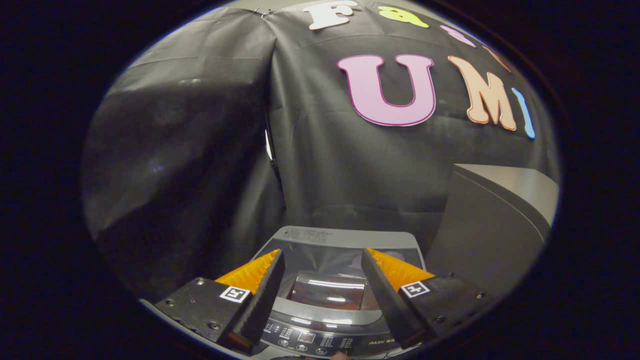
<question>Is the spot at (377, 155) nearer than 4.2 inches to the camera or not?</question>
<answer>No</answer>
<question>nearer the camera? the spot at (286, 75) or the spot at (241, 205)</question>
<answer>The spot at (286, 75)</answer>
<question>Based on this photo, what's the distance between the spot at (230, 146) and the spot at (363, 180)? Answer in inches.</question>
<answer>10.4 inches</answer>
